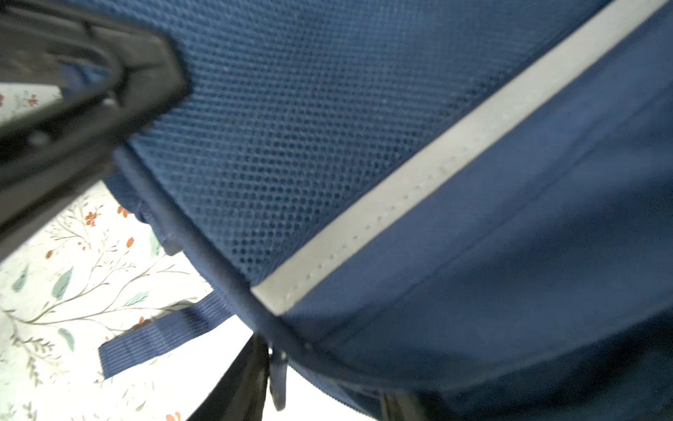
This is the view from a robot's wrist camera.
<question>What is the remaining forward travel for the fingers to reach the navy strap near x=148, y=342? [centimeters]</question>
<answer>6.2 cm more.</answer>
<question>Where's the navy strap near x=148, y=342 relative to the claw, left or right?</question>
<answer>The navy strap near x=148, y=342? left.</answer>
